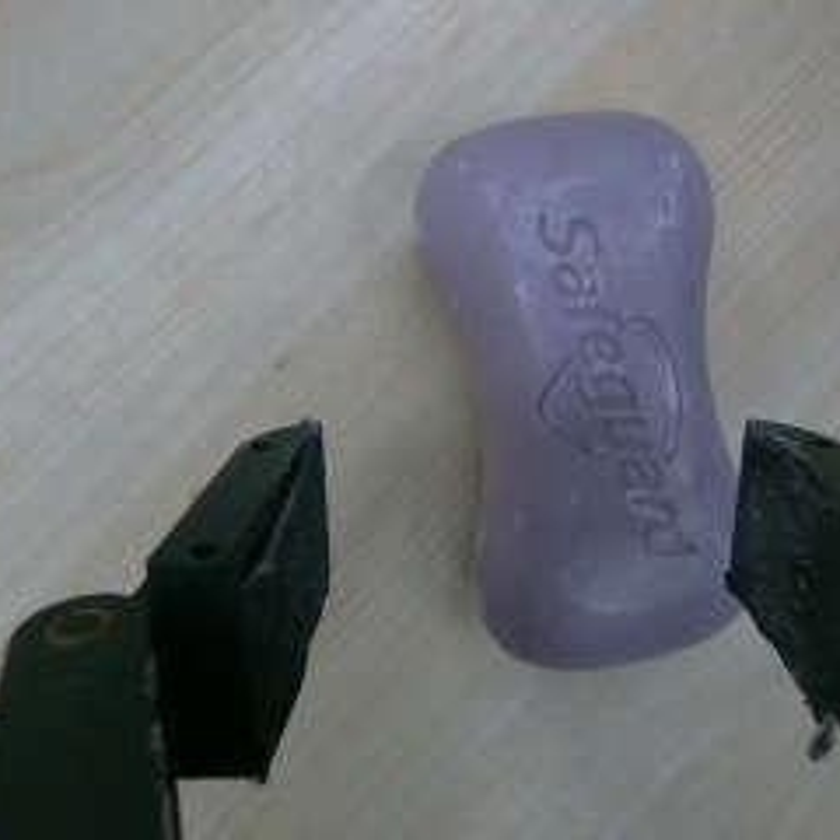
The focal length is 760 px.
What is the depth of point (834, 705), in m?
0.078
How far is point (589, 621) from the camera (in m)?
0.124
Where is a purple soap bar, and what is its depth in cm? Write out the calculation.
Position in the image: (561, 201)
Opposite edges: (553, 118), (613, 661)
Size in pixels = √((613 - 553)² + (661 - 118)²) = 546 px
Actual size ≈ 9.1 cm
Distance = focal length × actual size / size in pixels = 760 × 9.1 / 546 = 12.7 cm
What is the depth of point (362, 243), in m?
0.144
